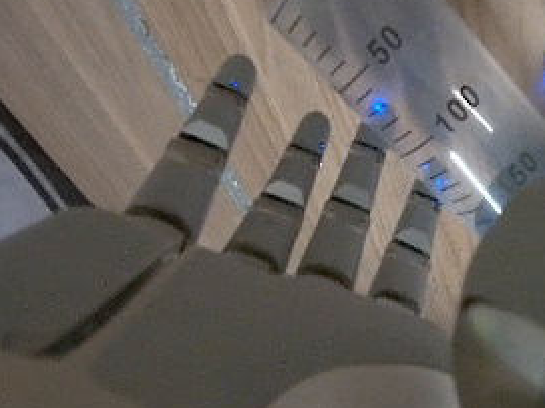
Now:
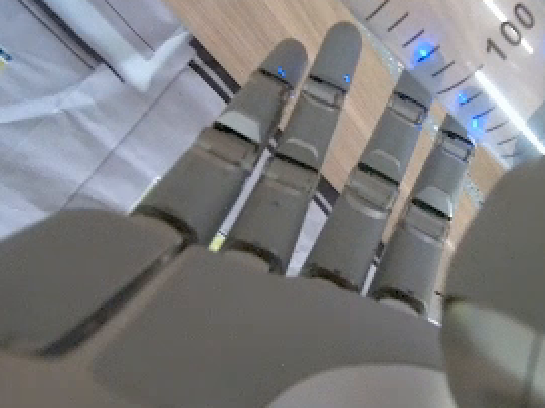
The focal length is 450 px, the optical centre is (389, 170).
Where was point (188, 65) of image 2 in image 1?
out of view
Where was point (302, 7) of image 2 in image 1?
[70, 7]
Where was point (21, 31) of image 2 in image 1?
out of view
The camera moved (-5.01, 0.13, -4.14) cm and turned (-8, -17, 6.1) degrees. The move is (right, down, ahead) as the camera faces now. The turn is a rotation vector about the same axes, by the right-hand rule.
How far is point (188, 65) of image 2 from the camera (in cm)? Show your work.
Same point in image 1: out of view, so can't triangulate
Estimated depth ≈ 48.9 cm
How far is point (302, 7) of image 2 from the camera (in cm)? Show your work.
Same point in image 1: (70, 7)
Lens distortion: small, but non-square pixels can throw off triangulation
Estimated depth ≈ 34.0 cm
